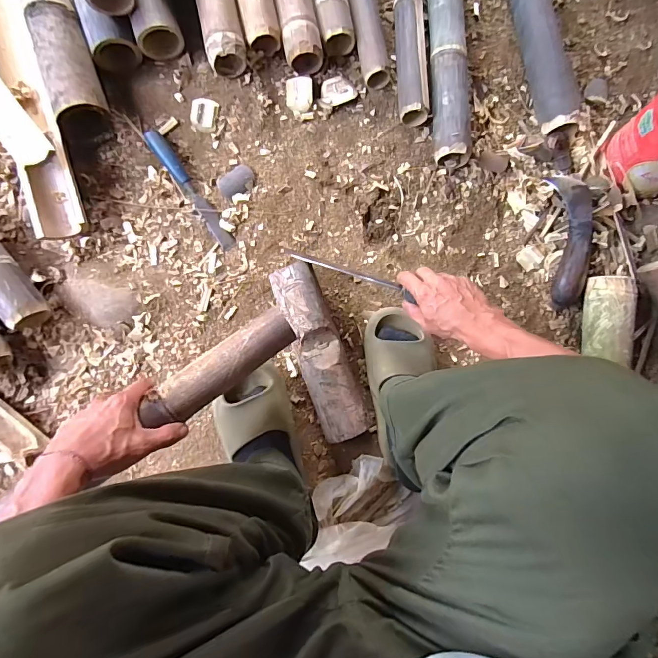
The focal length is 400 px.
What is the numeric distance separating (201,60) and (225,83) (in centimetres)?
6.0

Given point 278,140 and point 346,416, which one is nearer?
point 346,416

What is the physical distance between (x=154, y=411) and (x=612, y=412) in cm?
43.5

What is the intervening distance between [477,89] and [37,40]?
2.331ft

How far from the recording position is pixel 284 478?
0.512 m

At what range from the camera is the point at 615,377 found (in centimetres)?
19.5

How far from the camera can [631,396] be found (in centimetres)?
18.1

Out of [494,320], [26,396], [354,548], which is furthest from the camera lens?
[26,396]

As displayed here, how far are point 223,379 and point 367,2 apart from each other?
657mm

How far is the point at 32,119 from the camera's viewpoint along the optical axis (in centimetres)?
63.0

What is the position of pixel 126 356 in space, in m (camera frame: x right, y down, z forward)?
(-0.311, 0.039, 0.652)

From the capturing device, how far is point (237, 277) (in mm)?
663

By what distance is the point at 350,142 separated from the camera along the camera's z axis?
2.204 ft

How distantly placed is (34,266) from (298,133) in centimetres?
47.9

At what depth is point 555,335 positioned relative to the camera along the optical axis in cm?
65.6

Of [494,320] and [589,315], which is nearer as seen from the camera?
[494,320]

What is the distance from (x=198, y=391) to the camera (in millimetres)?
485

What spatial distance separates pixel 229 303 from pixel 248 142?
278 mm

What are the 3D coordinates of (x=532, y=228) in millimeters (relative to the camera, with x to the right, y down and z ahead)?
(355, -177, 657)

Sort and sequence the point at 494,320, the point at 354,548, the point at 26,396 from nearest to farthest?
the point at 494,320 < the point at 354,548 < the point at 26,396

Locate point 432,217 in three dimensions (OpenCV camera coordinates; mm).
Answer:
(182, -197, 670)

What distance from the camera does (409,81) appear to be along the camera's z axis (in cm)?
63.0
